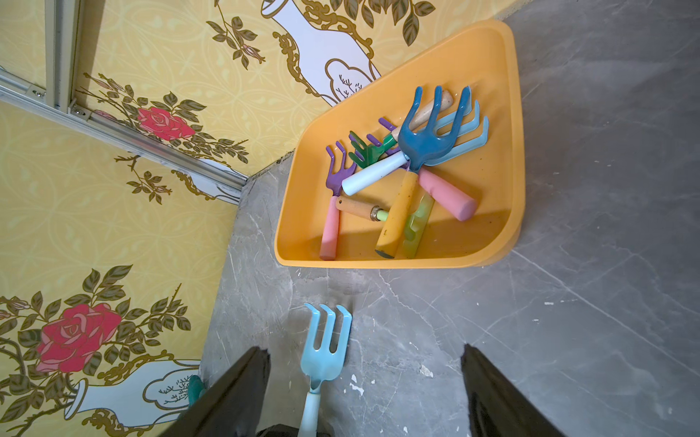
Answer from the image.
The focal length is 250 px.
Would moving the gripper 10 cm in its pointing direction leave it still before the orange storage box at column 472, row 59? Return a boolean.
True
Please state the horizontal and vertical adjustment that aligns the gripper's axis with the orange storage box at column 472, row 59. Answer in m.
Right: 0.143 m; up: 0.118 m
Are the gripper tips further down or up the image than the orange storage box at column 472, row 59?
Down
